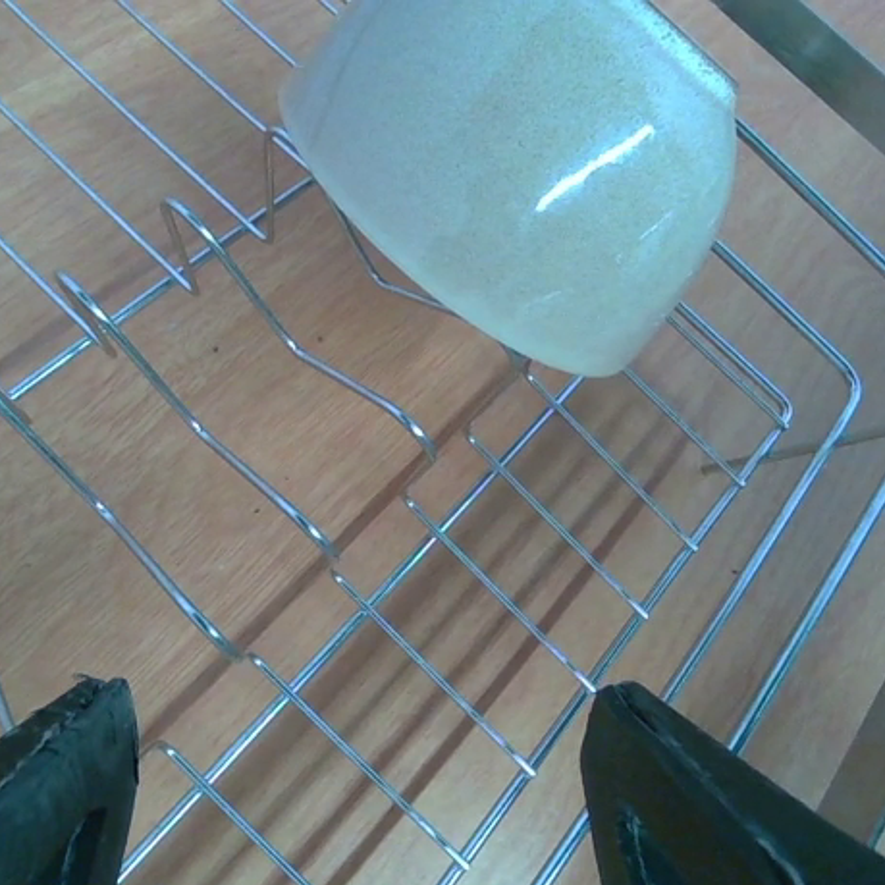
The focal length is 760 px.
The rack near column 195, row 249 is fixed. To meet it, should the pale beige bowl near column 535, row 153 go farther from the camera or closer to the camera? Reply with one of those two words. farther
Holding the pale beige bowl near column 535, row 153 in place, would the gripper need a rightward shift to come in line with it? yes
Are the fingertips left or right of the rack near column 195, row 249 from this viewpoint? right
